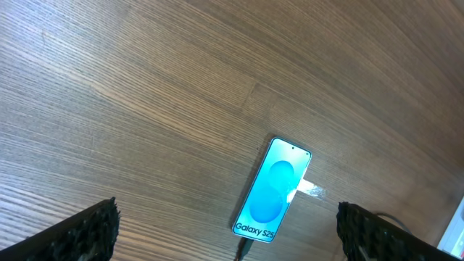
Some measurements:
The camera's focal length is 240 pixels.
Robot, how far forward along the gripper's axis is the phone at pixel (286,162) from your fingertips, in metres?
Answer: 0.206 metres
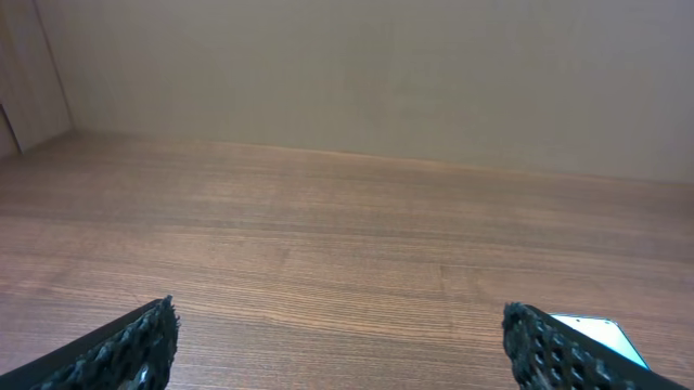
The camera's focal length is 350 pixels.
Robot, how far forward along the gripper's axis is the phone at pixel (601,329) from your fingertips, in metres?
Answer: 0.158 metres
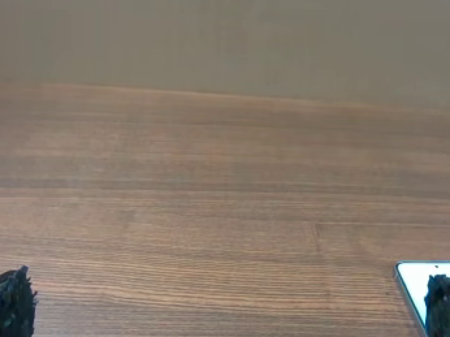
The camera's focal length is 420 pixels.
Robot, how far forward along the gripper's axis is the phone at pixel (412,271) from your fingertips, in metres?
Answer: 0.184 metres
